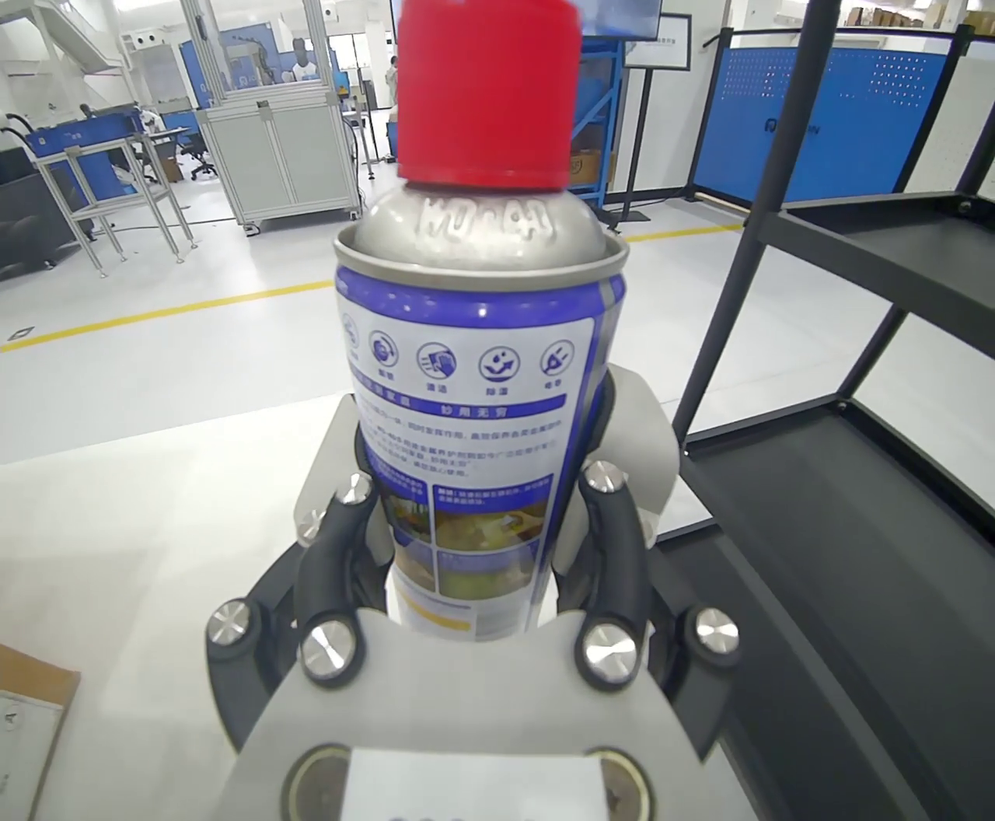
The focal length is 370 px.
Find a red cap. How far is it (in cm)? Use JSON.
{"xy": [485, 72], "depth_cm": 5.3}
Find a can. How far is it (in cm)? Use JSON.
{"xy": [478, 312], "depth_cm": 6.0}
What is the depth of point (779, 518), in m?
0.471
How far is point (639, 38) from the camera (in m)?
2.167
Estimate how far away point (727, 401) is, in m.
1.201
